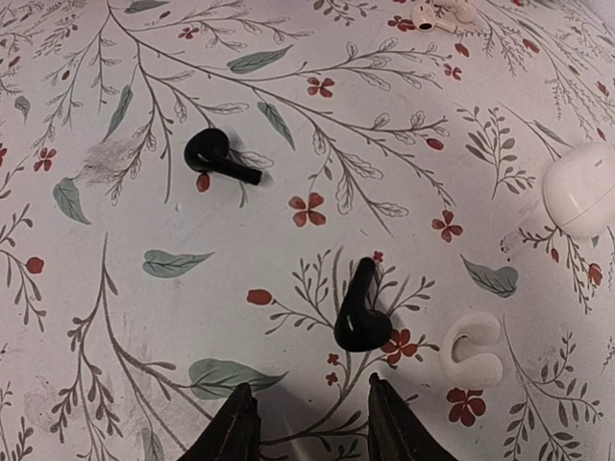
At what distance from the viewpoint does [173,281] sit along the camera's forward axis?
108 millimetres

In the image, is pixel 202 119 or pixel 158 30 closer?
pixel 202 119

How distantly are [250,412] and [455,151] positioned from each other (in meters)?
0.130

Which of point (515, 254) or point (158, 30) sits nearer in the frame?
point (515, 254)

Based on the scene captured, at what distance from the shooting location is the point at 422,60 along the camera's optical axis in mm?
153

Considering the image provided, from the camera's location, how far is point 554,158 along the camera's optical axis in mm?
137

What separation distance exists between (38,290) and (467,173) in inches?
7.43

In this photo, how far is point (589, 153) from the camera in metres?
0.114

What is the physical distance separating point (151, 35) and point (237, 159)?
11.2cm

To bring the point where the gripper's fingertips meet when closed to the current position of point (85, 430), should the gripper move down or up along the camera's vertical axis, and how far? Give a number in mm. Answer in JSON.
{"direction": "down", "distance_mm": 23}

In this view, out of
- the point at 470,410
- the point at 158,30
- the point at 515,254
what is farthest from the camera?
the point at 158,30

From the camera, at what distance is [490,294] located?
0.111 m

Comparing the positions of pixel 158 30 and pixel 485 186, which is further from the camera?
pixel 158 30

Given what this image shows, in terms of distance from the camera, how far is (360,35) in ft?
0.516

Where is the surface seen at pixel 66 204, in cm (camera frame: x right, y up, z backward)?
(-10.5, 1.1, -11.6)

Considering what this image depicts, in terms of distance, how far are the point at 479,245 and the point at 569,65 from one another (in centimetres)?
19.1

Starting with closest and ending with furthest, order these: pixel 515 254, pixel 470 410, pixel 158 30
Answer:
1. pixel 470 410
2. pixel 515 254
3. pixel 158 30

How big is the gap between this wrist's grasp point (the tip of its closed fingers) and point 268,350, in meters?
0.021

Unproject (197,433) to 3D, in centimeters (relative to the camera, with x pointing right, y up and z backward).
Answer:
(-3.7, -6.8, -9.0)

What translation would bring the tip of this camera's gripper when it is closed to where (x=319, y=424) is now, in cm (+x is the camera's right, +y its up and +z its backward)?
(0.2, -1.2, 0.0)

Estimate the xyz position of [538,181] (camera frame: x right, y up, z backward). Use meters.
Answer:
(0.111, 0.023, -0.131)

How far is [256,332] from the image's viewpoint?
0.104m

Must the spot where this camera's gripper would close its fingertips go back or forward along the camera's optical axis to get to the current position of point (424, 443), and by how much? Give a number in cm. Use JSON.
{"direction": "back", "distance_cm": 3.6}

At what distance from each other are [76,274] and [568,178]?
208 mm

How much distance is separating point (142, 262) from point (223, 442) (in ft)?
0.240

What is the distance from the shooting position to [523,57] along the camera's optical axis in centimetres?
16.6

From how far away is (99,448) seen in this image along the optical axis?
3.30 inches
